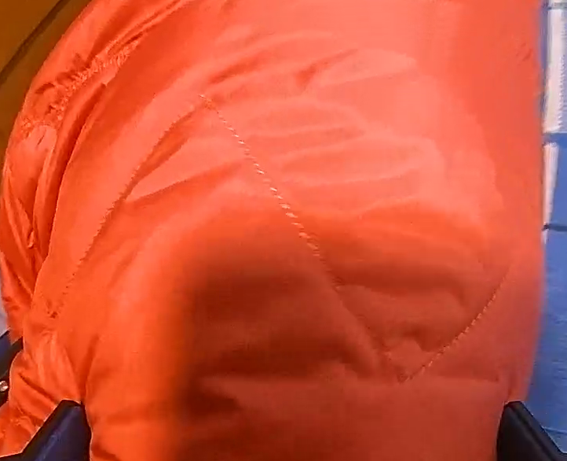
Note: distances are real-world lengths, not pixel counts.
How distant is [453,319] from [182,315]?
0.167ft

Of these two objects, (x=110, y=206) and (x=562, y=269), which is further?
(x=562, y=269)

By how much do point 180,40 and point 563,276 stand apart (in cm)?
15.5

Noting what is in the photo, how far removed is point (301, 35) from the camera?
0.100m

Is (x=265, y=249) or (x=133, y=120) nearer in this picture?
(x=265, y=249)

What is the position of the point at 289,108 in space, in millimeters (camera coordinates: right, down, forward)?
(1, -24, 94)

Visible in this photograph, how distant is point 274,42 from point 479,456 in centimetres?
9.9

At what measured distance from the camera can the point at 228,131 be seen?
9.5 centimetres

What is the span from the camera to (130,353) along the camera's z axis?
0.288 ft

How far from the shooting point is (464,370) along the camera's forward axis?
0.089m

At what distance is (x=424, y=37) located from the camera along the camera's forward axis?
10.2 centimetres

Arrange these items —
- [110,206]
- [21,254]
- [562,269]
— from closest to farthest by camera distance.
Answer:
[110,206]
[562,269]
[21,254]

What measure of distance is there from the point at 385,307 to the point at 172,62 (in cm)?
7.6

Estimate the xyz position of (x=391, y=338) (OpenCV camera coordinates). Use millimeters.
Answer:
(19, 19, 85)

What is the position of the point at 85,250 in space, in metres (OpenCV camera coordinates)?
(-0.046, 0.004, 0.107)

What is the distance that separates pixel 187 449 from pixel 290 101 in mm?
69

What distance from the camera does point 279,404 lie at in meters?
0.082

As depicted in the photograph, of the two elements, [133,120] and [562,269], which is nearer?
[133,120]

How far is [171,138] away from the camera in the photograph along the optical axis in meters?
0.100

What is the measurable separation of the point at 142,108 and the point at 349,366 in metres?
0.074

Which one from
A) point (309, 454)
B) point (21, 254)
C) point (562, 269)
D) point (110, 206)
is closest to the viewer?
point (309, 454)

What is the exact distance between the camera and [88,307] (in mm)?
98

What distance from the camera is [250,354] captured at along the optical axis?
8.3 centimetres
